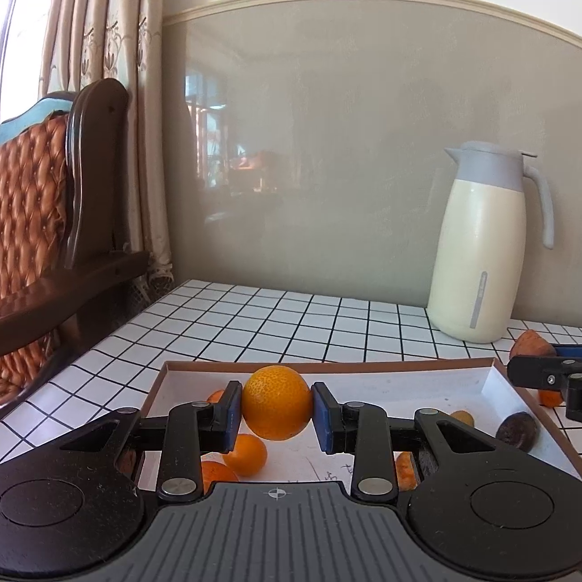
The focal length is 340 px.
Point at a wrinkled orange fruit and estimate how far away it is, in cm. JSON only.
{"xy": [276, 403], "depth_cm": 13.5}
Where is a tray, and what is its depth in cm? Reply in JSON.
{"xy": [477, 387], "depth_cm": 30.5}
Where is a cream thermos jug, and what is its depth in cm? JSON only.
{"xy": [482, 237], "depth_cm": 36.6}
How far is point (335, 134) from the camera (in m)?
0.50
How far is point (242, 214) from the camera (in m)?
0.60
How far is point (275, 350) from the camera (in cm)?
41.0
